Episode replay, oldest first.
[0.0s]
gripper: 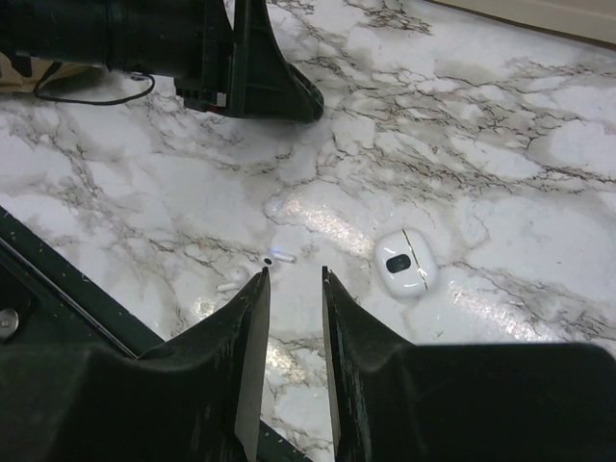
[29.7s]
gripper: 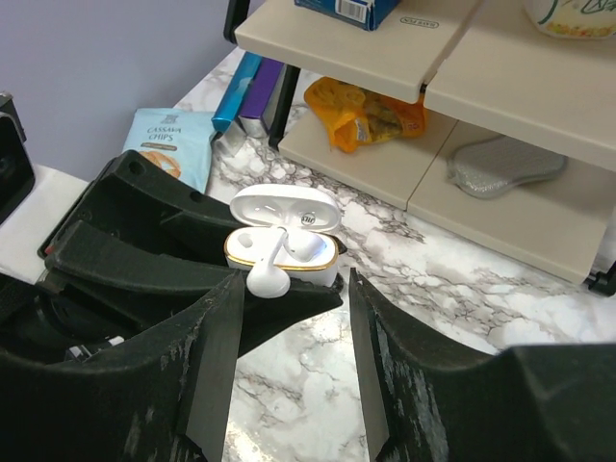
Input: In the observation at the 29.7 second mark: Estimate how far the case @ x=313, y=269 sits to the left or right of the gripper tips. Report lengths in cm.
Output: right: 0.7 cm
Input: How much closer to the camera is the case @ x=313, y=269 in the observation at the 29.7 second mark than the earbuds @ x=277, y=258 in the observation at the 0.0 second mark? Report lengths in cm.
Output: 16.7 cm
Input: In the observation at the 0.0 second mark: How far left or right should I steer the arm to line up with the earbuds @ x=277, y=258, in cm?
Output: left: 2.2 cm
